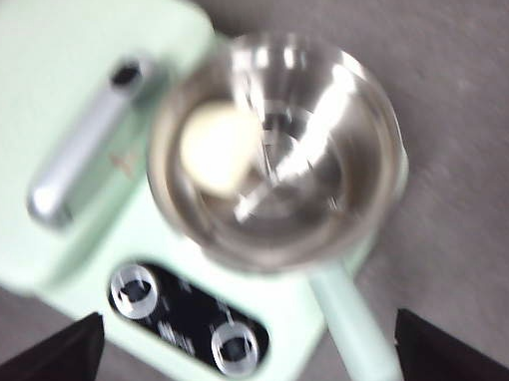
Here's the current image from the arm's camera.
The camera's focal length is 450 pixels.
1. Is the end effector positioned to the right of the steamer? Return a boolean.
False
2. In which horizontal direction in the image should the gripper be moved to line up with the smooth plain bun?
Left
